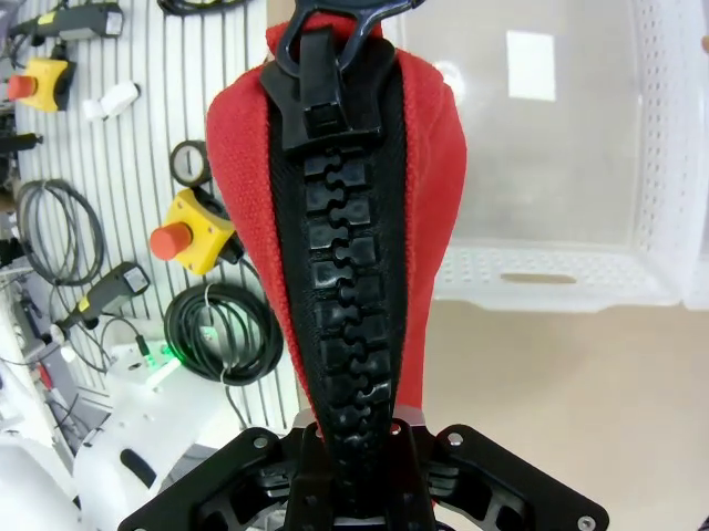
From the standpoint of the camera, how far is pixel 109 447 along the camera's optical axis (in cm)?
37.9

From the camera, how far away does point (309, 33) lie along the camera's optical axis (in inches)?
3.01

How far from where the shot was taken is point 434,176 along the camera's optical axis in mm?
95

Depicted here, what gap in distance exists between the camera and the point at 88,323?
56.9cm

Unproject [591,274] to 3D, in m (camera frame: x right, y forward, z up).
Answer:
(0.159, 0.239, -0.001)

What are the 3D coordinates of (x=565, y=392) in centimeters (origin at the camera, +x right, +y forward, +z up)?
(19.4, 32.4, -10.9)

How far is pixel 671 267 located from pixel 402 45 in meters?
0.247

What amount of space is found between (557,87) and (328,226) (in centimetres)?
26.2

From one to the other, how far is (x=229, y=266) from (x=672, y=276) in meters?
0.470

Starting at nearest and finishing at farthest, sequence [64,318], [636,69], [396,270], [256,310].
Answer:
[396,270], [636,69], [256,310], [64,318]

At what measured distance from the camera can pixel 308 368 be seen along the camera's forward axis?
0.078 m

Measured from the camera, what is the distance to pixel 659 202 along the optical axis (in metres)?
0.227

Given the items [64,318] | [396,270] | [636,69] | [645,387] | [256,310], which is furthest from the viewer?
[64,318]

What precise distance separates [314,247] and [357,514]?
0.062m

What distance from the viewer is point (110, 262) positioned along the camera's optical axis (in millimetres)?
545

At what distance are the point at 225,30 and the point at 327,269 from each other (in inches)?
18.38

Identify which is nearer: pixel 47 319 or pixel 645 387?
pixel 645 387

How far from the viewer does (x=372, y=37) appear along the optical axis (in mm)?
81

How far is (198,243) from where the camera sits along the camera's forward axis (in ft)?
1.438

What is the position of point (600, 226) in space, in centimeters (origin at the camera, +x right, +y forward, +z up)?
(19.0, 26.9, 3.7)

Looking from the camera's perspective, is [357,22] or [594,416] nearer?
[357,22]

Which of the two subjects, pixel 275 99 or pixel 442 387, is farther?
pixel 442 387

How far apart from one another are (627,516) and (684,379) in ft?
0.731
